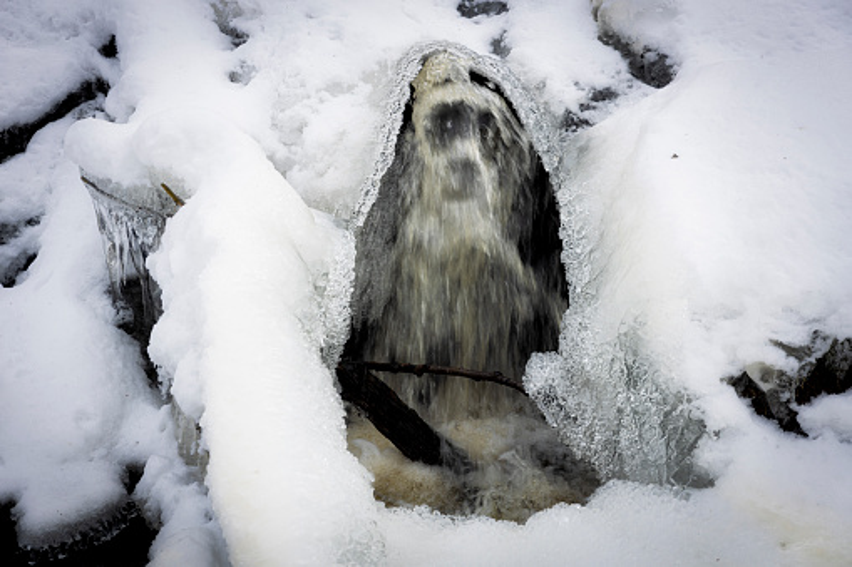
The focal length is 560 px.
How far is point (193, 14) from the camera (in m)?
1.138
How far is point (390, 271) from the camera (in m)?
0.922
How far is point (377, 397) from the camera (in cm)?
74.4
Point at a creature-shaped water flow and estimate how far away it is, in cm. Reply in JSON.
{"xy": [462, 270], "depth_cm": 89.8}
